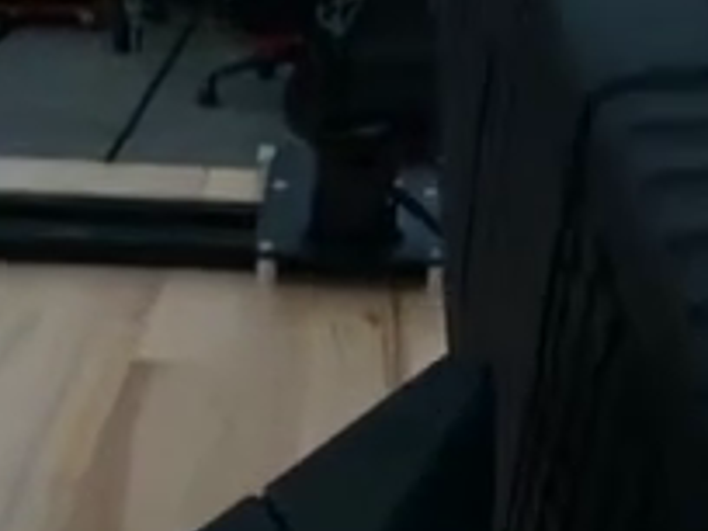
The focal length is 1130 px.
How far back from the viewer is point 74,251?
80.4 centimetres

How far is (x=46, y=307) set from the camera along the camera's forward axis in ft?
2.42

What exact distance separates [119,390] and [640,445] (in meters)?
0.58

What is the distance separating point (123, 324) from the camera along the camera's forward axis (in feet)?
2.35

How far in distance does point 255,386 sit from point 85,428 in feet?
0.30

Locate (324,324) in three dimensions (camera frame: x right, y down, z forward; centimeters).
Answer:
(-1.5, 3.7, 72.9)

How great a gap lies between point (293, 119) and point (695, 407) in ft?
2.23

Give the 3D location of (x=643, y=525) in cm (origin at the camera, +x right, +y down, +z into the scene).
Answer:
(2.2, 1.9, 8.2)

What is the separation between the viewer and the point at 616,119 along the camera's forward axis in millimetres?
86

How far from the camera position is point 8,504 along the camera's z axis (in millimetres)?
548

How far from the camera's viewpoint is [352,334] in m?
0.71

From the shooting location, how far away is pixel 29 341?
2.279 feet

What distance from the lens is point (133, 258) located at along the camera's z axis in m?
0.80

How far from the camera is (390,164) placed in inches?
29.70

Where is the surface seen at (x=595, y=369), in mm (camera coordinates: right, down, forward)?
(19, 8, 89)
